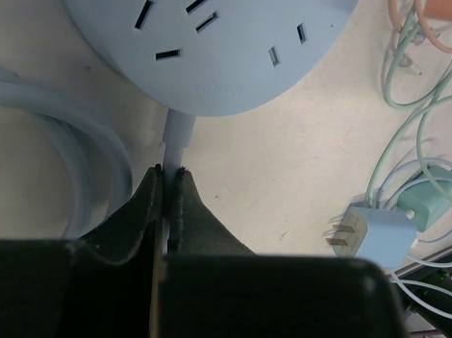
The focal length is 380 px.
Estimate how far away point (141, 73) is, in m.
0.102
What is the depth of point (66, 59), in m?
0.119
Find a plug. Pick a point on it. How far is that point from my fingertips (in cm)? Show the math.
Where the fingertips would meet: at (173, 177), depth: about 14.9 cm
Plug: at (376, 235), depth: about 26.3 cm
Ahead = object depth - fingertip depth = 26.3 - 14.9 = 11.4 cm
Right of the fingertips: about 13.8 cm
Down from the fingertips: about 5.5 cm
Total distance = sqrt(ahead^2 + right^2 + down^2) = sqrt(11.4^2 + 13.8^2 + 5.5^2) = 18.7 cm
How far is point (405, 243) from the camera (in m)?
0.272
